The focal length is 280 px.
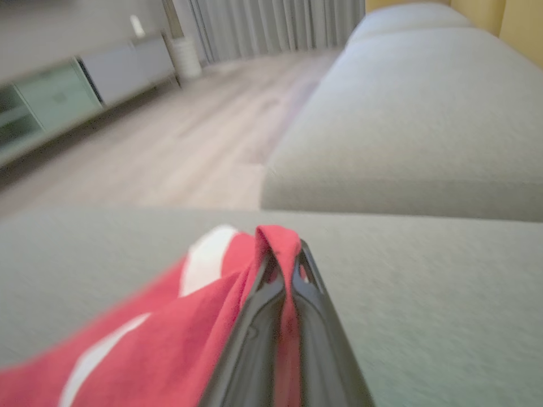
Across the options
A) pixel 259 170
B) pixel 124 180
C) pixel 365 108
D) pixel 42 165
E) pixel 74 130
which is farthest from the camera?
pixel 74 130

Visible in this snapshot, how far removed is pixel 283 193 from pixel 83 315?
306mm

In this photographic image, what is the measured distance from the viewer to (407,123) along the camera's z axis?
447 mm

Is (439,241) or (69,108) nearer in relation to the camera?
(439,241)

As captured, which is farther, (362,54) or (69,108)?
(69,108)

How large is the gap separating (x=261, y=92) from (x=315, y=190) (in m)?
1.856

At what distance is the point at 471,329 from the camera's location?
6.22 inches

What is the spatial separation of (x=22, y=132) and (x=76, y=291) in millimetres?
2076

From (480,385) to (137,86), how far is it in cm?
267.1

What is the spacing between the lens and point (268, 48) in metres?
3.319

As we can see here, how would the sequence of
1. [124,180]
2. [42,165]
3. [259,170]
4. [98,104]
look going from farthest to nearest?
[98,104] → [42,165] → [124,180] → [259,170]

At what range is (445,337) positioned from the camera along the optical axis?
0.157m

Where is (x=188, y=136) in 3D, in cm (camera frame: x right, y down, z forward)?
(-47.9, -38.4, 166.8)

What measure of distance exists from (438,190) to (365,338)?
27.8 centimetres

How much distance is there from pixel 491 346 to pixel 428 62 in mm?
727

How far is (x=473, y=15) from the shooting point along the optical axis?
1.271 metres

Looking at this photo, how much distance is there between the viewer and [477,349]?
0.487 ft

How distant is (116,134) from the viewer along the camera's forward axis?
77.75 inches

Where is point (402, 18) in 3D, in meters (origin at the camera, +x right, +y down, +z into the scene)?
(0.656, -0.929, 1.414)

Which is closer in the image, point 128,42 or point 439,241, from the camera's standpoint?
point 439,241

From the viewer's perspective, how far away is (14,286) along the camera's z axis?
0.948ft

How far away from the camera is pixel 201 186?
1.169 meters

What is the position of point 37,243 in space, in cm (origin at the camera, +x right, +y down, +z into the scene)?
(-30.1, 5.1, 36.1)
